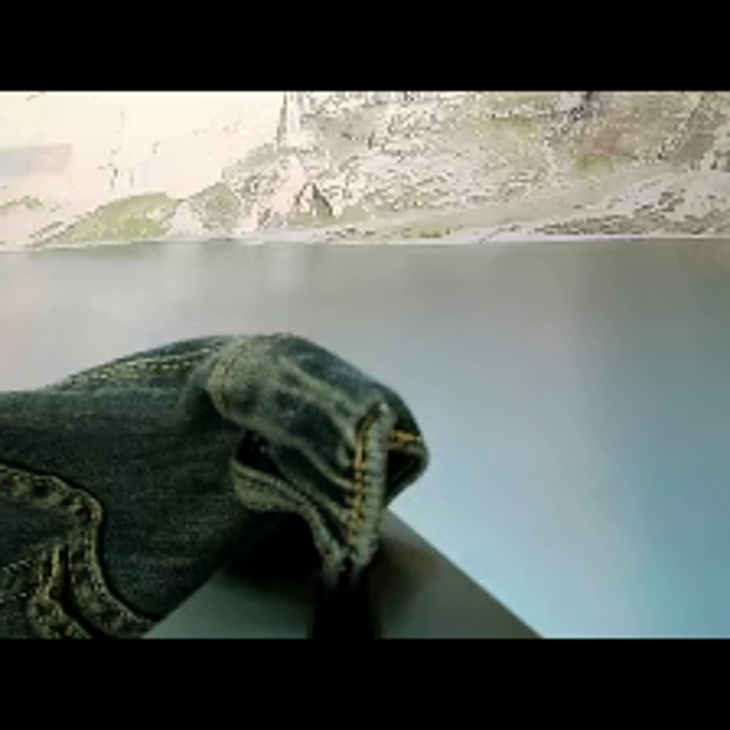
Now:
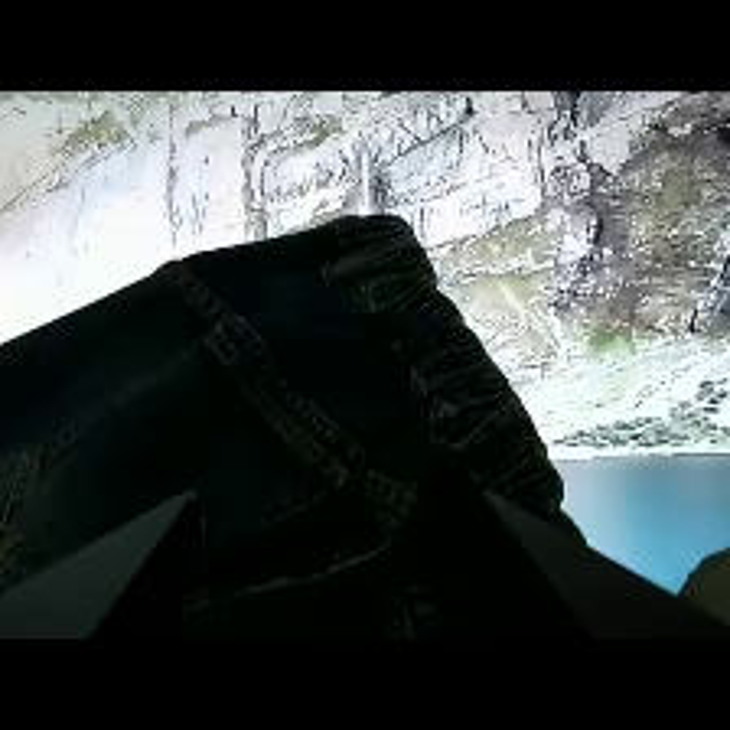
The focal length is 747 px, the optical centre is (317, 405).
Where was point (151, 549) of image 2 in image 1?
on the gripper
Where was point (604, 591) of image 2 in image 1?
on the gripper
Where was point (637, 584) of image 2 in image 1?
on the gripper
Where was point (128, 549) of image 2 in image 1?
on the gripper
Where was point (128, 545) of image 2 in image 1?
on the gripper
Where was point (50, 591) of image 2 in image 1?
on the gripper
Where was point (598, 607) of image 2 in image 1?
on the gripper
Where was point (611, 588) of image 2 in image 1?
on the gripper
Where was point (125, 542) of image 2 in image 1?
on the gripper
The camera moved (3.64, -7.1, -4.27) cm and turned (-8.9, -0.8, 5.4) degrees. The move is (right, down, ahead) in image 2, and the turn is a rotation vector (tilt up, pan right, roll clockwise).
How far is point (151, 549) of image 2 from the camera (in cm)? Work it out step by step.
Same point in image 1: it moves with the camera, so can't triangulate
Depth ≈ 13.3 cm
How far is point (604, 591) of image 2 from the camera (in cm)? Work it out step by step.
Same point in image 1: it moves with the camera, so can't triangulate
Depth ≈ 11.6 cm
